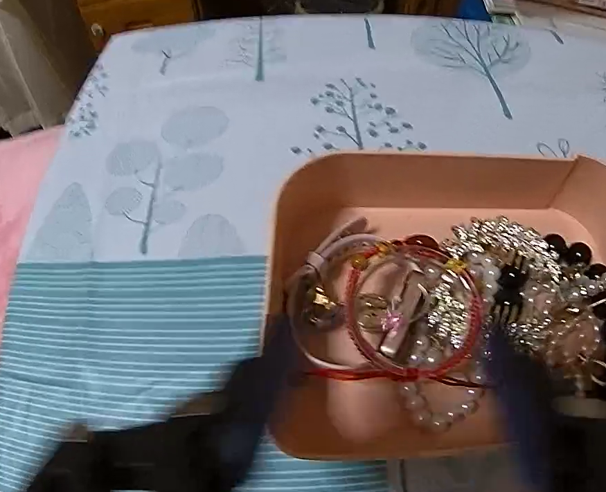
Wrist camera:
nearer item, the spot at pixel <536, 29> vs the spot at pixel <587, 189> = the spot at pixel <587, 189>
nearer item, the spot at pixel <397, 83> vs the spot at pixel <578, 27> = the spot at pixel <397, 83>
the spot at pixel <473, 24> z-depth = 296 millimeters
the spot at pixel <203, 46> range from camera = 302 millimeters
the spot at pixel <577, 54> depth estimate = 278 millimeters
the spot at pixel <473, 24> to the spot at pixel <587, 189> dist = 191 millimeters
direct distance the spot at pixel <577, 54>–the spot at pixel <397, 83> = 174 millimeters
Distance (the spot at pixel <203, 46>, the spot at pixel <536, 29>) = 282 millimeters
